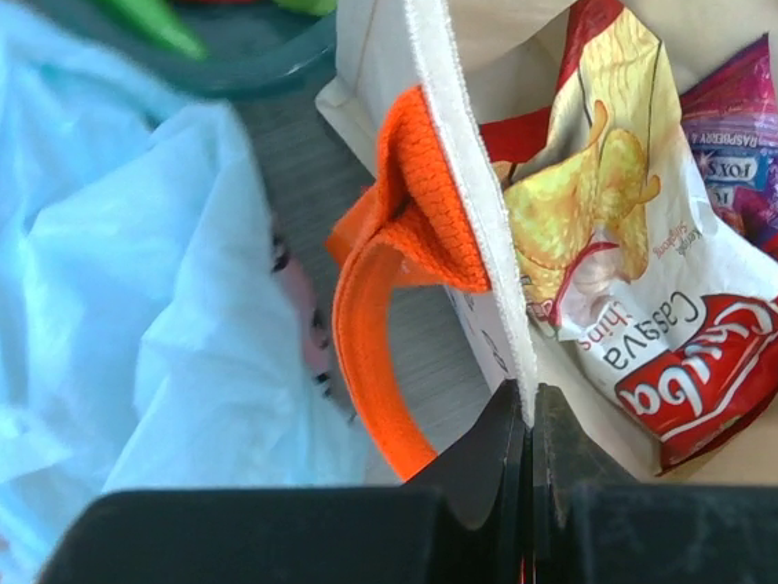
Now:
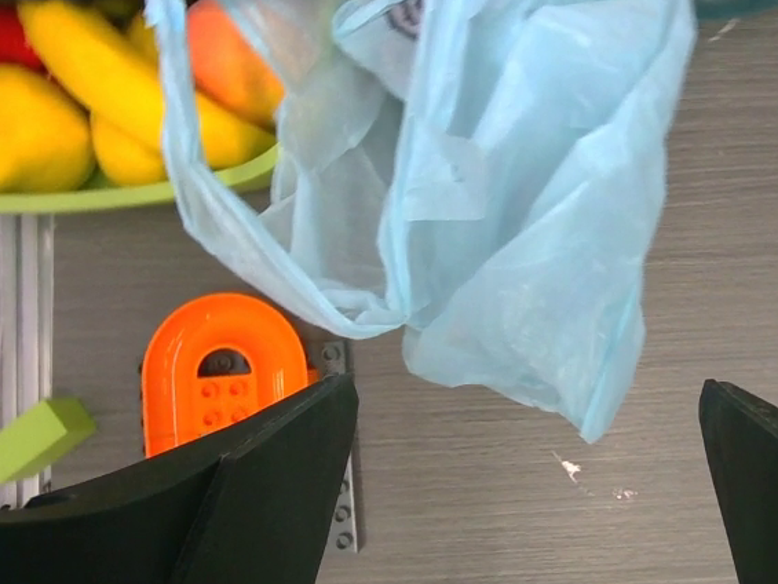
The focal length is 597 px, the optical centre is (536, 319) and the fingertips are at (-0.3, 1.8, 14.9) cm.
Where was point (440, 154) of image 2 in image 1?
out of view
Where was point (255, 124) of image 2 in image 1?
out of view
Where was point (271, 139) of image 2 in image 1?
out of view
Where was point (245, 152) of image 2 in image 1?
out of view
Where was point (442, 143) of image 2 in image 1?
out of view
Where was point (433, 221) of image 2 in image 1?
[28, 471]
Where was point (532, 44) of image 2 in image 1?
[43, 262]
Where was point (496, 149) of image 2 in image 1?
[64, 380]
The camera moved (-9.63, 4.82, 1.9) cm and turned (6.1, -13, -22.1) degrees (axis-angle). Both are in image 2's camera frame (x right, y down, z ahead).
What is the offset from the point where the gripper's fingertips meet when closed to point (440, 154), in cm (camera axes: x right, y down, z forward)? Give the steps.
Match in image 1: out of view, so can't triangulate
Estimated depth: about 19.9 cm
Right of the camera = (x - centre x) * depth / focal length = (440 - 536) * 19.9 / 597 = -3.2 cm
Down from the camera = (y - centre y) * depth / focal length = (154 - 319) * 19.9 / 597 = -5.5 cm
Offset = (right, down, depth) - fingertips = (-3.2, -5.5, 19.9) - (-0.3, 1.8, 14.9) = (-2.9, -7.3, 5.0) cm
If I closed now, would that point be between the fingertips? no
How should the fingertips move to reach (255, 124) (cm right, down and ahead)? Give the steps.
Match in image 1: out of view, so can't triangulate
Estimated depth: about 31.5 cm
Right of the camera: about -15.0 cm
Down from the camera: about -10.4 cm
Offset = (right, down, depth) - fingertips = (-15.0, -10.4, 31.5) - (-0.3, 1.8, 14.9) = (-14.7, -12.2, 16.6) cm
If I closed now, would that point be between the fingertips? no
